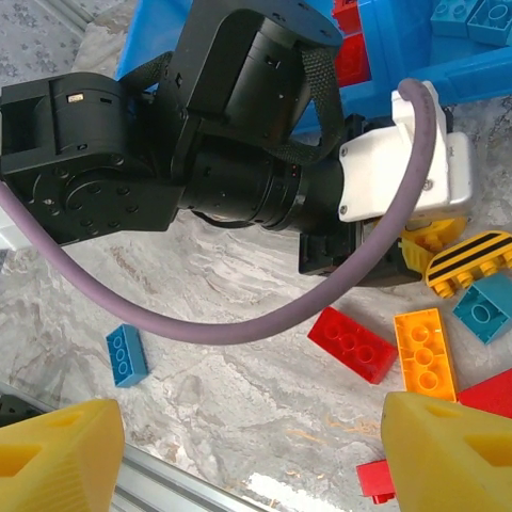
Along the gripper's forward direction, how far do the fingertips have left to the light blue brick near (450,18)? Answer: 337 mm.
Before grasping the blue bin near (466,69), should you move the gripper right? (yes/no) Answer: Yes.
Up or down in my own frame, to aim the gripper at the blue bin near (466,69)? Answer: Up.
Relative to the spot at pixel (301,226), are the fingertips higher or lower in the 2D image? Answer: Lower.
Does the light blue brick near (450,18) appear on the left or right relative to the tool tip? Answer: Right.
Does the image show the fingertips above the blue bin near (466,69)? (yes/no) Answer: No.
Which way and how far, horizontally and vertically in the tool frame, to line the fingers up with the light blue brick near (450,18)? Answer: 175 mm right and 106 mm up.
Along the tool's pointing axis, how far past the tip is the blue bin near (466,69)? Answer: 255 mm.
